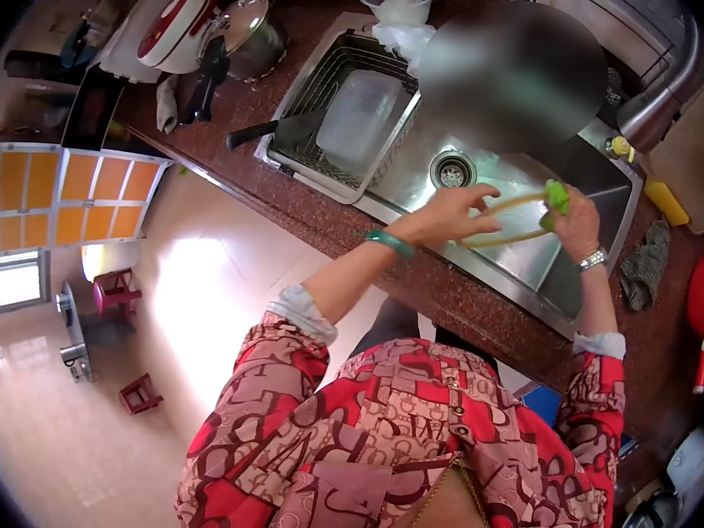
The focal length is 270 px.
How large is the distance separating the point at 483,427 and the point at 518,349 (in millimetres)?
259

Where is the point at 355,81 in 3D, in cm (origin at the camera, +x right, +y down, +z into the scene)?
(0.6, -36.1, 44.7)

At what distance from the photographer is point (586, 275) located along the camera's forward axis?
25.7 cm

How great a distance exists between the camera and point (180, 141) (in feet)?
1.925

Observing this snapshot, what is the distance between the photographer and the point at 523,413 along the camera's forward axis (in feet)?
0.690

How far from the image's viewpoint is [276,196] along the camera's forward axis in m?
0.502

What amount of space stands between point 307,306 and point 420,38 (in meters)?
0.427

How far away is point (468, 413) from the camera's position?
0.693ft

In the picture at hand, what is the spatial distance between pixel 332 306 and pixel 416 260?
0.178 metres

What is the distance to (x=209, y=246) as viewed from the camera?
5.171ft

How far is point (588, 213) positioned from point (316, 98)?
0.553 m

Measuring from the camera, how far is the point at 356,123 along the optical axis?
1.508 ft

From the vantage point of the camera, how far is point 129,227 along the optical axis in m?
1.570

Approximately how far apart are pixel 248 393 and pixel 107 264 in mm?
2484

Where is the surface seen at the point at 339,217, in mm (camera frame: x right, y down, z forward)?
(-22, -80, 466)

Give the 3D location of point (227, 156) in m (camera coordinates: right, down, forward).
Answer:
(-0.282, -0.242, 0.532)

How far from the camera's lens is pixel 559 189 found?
0.917 ft

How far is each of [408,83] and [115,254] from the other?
2.468m
